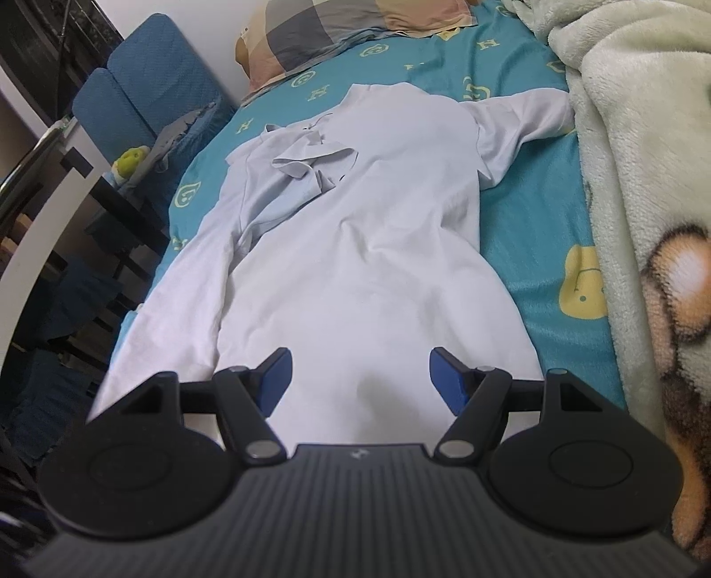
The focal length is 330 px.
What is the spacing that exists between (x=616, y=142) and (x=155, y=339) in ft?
1.385

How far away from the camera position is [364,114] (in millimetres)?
410

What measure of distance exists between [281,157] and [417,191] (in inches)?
6.96

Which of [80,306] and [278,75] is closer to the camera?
[278,75]

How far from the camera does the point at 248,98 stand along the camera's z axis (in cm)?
82.0

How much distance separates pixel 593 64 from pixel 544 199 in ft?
0.459

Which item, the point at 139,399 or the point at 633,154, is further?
the point at 633,154

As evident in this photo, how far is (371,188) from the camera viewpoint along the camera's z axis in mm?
318

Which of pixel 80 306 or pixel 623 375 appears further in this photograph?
pixel 80 306

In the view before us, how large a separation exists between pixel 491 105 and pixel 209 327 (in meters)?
0.394

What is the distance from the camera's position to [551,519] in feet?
0.113

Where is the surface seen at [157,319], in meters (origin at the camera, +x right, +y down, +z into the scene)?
(-0.231, 0.048, 0.321)

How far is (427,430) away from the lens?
0.591 ft

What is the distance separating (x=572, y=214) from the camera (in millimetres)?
240

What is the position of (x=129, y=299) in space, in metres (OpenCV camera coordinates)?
(-0.996, 0.098, 1.166)

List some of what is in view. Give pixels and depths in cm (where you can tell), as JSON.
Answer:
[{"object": "checked pillow", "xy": [347, 31], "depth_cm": 71.4}, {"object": "cream blanket", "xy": [644, 177]}]

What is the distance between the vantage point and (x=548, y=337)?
0.192m

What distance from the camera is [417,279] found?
9.07 inches
